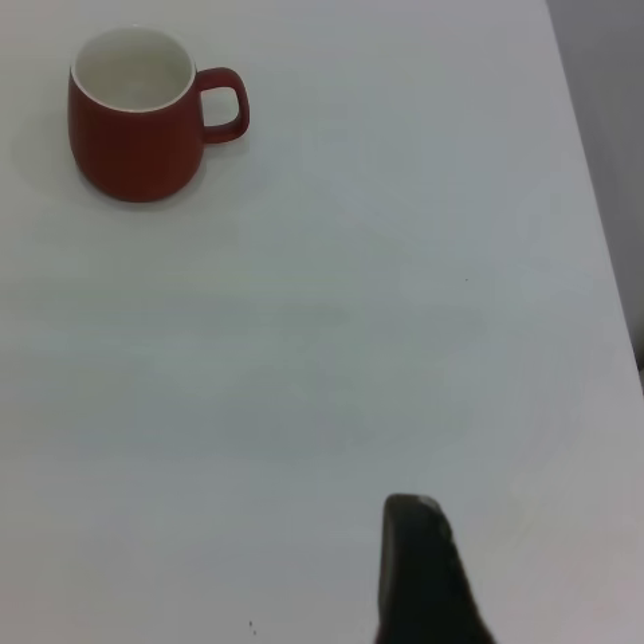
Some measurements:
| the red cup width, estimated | 10.5 cm |
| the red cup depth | 52.3 cm |
